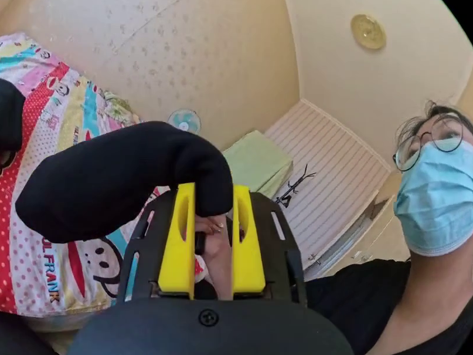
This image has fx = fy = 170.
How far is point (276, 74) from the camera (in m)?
2.30
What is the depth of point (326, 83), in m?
2.18
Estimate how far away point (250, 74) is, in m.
2.10
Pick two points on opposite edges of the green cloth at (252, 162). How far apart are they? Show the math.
Real span ≈ 113.4 cm
Edges: (231, 145), (281, 185)
Apparent span = √((281 − 231)² + (185 − 145)²) = 64 px
